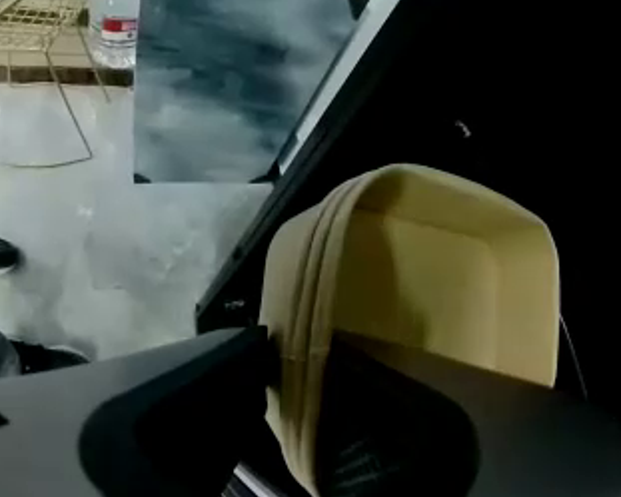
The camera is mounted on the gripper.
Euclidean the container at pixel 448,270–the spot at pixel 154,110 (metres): 0.794
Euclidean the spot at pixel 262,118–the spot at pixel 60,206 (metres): 0.716
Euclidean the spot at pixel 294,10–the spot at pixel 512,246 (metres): 0.647
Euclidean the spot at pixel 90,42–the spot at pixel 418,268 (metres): 1.392
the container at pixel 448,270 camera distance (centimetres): 16.9
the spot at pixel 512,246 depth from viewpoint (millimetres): 167
